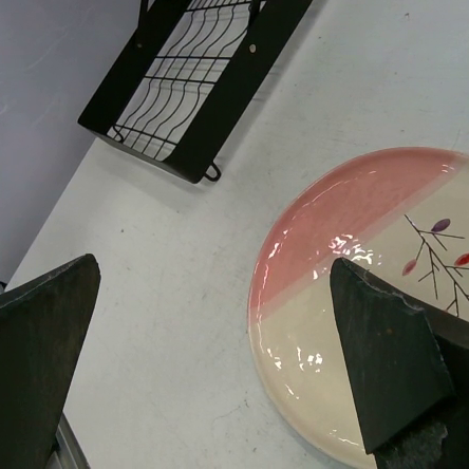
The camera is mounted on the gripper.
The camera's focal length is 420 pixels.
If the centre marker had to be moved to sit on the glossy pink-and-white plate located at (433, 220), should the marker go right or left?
right

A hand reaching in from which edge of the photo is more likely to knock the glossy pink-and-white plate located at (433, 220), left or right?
right

